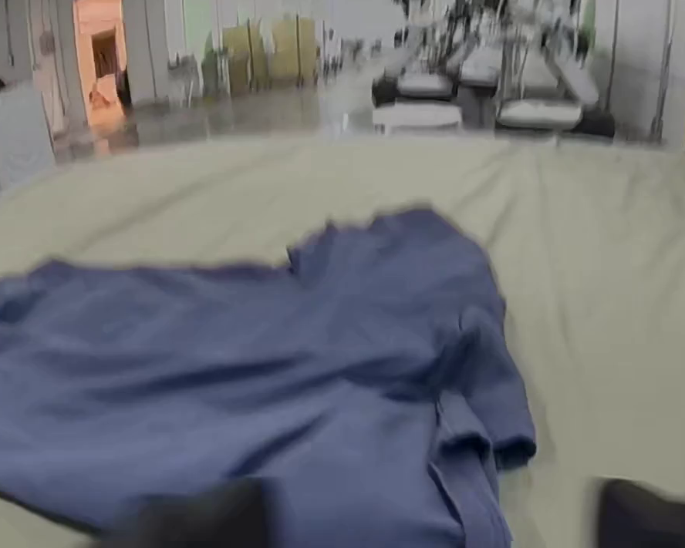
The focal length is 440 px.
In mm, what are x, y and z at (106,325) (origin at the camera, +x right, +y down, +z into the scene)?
(-221, 44, 373)

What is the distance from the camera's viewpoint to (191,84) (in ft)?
22.115

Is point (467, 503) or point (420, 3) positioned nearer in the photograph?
point (467, 503)

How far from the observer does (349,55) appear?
7.102 meters

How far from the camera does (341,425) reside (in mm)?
232

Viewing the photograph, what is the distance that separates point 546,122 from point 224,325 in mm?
2306

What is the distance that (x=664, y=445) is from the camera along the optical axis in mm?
200

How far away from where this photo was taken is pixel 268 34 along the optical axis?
23.184 feet

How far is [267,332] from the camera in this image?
33.2cm

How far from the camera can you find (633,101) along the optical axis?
9.512ft

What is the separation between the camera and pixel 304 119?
4498 millimetres

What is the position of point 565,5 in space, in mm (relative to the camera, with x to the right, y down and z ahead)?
(1094, -1460, 1826)

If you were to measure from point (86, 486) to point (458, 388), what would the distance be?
234 mm

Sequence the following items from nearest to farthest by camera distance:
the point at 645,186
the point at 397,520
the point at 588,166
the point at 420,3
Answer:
the point at 397,520
the point at 645,186
the point at 588,166
the point at 420,3

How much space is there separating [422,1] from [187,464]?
3891 millimetres

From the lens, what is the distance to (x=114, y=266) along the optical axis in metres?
0.488

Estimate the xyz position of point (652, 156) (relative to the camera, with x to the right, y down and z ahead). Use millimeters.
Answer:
(679, -278, 787)

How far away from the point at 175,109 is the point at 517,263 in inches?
288.56

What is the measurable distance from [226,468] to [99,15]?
8676 mm

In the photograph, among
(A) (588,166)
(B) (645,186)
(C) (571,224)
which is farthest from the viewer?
(A) (588,166)

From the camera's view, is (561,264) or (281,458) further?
(561,264)

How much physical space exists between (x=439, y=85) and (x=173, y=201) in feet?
11.102

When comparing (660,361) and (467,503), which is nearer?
(467,503)
